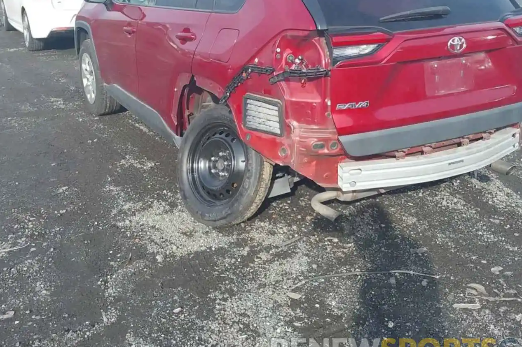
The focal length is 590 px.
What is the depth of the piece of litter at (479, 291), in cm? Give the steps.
Edge pixels: (466, 286), (488, 293)
Physical size ≈ 12.4 cm
Size in the image = √((488 - 466)² + (293 - 286)²) = 23 px
Depth = focal length · physical size / size in the image = 590 · 12.4 / 23 = 318.1 cm
